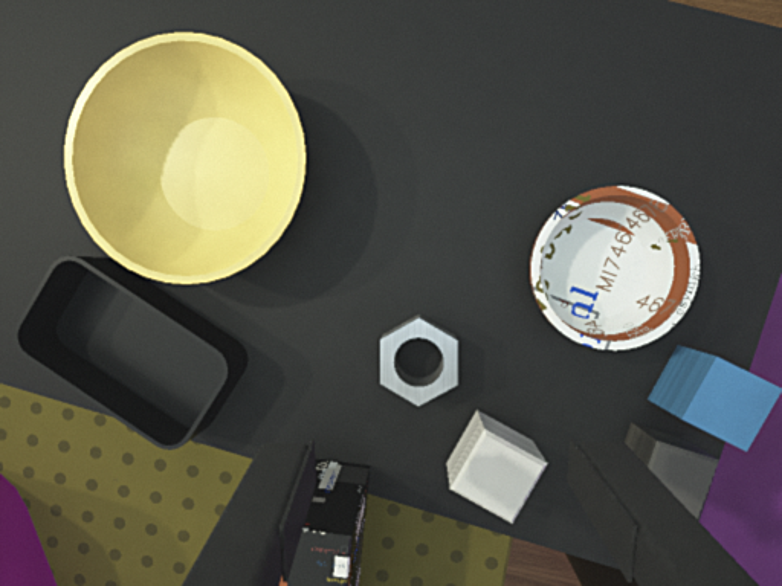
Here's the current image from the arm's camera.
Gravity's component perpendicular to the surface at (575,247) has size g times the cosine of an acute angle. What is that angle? 0 degrees
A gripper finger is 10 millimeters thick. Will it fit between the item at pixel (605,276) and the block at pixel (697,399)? yes
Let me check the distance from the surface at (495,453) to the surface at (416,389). 40 millimeters
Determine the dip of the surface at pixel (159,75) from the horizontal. 61 degrees
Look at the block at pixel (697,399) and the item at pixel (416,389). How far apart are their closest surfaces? 85 millimeters
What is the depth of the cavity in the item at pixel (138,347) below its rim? 21 millimeters
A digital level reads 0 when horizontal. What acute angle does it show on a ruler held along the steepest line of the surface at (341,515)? 90 degrees
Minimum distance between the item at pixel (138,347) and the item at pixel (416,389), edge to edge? 63 millimeters
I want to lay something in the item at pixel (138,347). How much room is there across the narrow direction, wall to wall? 46 millimeters
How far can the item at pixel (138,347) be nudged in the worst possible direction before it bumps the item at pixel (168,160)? 13 millimeters
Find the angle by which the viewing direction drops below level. 85 degrees
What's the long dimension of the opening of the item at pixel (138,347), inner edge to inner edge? 85 millimeters
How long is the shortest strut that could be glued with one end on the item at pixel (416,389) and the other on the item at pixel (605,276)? 35 millimeters
